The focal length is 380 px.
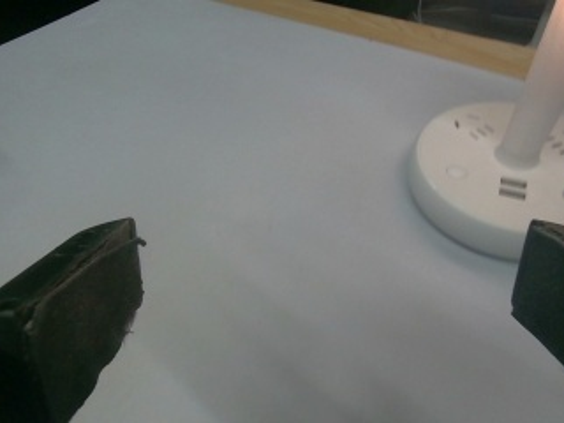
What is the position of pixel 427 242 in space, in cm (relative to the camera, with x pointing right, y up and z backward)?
(8.7, -1.9, -22.8)

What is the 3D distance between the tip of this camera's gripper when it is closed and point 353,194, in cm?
15.3

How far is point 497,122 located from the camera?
0.244m

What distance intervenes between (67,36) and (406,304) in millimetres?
500

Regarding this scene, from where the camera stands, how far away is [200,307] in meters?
0.216

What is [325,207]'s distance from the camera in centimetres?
25.5

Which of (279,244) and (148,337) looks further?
(279,244)

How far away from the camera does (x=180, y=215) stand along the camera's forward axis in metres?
0.262

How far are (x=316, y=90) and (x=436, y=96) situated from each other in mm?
102

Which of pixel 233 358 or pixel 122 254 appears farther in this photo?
pixel 233 358

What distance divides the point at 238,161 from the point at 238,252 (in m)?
0.084

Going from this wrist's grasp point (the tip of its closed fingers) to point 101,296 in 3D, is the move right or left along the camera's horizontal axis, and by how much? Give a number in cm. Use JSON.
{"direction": "left", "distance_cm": 4.4}

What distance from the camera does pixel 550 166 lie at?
215mm

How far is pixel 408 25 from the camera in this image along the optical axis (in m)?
0.446

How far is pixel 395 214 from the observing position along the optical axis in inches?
9.61

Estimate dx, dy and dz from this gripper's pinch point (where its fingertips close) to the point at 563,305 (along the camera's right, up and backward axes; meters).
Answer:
(0.046, -0.010, 0.038)

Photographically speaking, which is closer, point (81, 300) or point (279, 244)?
point (81, 300)

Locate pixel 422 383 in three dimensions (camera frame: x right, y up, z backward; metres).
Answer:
(0.066, -0.081, -0.179)

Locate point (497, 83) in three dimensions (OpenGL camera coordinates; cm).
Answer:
(18.4, 10.9, -32.3)

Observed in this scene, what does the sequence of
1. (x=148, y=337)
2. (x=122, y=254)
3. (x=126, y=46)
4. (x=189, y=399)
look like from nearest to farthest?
(x=122, y=254) → (x=189, y=399) → (x=148, y=337) → (x=126, y=46)

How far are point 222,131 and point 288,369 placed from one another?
7.89 inches

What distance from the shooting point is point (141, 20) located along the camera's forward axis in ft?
1.567

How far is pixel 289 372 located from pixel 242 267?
69mm

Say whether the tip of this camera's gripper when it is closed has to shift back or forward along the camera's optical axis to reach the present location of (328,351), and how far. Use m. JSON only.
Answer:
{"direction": "forward", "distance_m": 0.081}

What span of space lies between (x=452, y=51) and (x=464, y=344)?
0.330 metres

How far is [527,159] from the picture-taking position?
0.693 ft

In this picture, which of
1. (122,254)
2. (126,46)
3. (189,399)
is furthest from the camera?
(126,46)
